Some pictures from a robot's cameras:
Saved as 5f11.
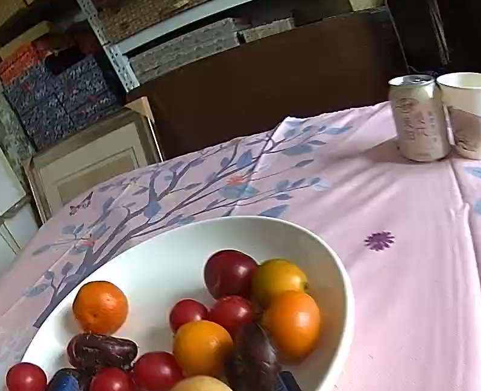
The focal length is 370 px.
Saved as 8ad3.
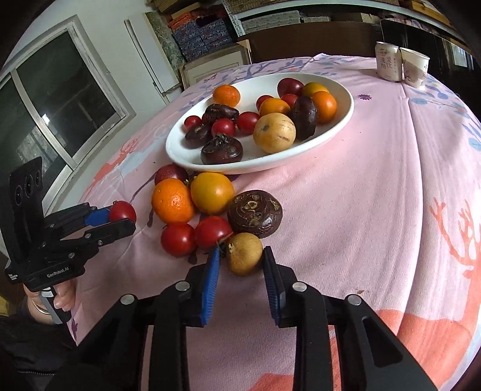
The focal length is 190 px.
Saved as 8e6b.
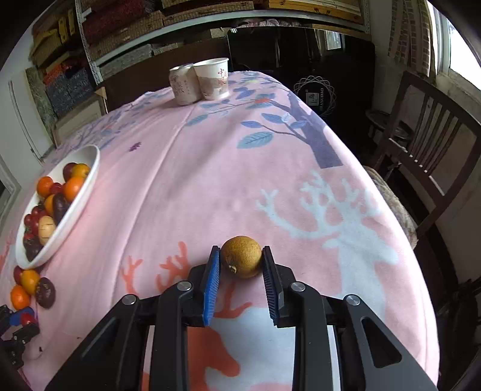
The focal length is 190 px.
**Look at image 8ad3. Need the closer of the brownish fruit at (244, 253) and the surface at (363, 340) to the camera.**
The surface at (363, 340) is the nearer one.

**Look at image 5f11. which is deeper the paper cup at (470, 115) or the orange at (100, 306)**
The paper cup, it's more distant.

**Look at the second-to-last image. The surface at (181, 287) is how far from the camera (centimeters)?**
The depth is 7.7 centimetres.

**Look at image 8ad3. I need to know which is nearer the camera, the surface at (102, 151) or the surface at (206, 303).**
The surface at (206, 303) is closer.

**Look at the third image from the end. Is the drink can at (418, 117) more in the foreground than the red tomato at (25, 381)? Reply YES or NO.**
NO.

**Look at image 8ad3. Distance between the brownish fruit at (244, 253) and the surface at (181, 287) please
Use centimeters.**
Roughly 4.7 centimetres in a straight line.

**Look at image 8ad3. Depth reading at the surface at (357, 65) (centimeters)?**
That's 31.0 centimetres.

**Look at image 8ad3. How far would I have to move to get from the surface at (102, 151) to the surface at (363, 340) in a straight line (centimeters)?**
140.9 centimetres or so.

